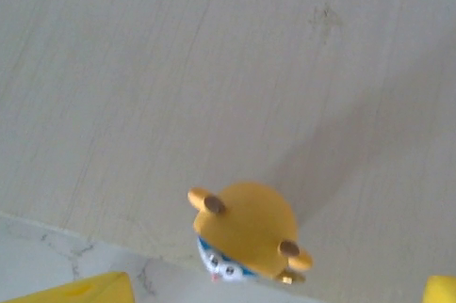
[INFO] the rounded orange-topped figurine depth from viewpoint: 10 cm.
[INFO] the rounded orange-topped figurine real width: 3 cm.
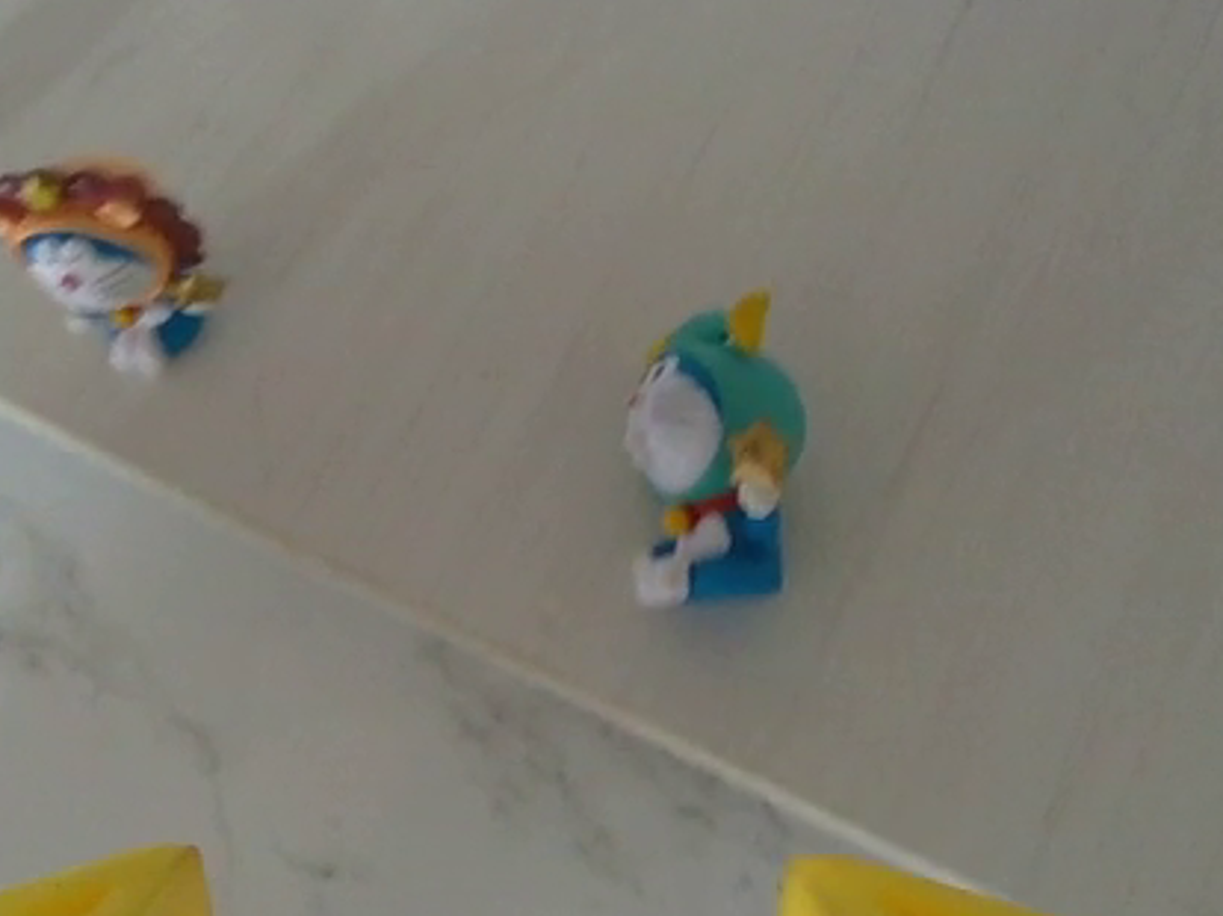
[INFO] the orange-topped figurine near (x=96, y=231) depth from viewpoint: 20 cm.
[INFO] the orange-topped figurine near (x=96, y=231) real width: 3 cm.
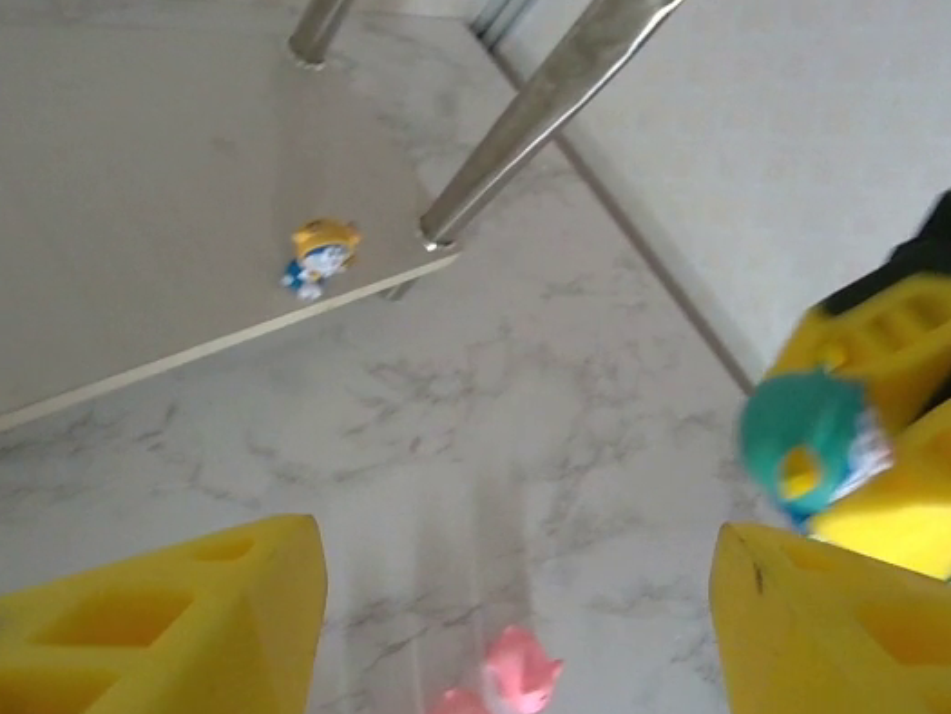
[INFO] the teal toy depth from viewpoint: 13 cm.
[INFO] the teal toy real width: 3 cm.
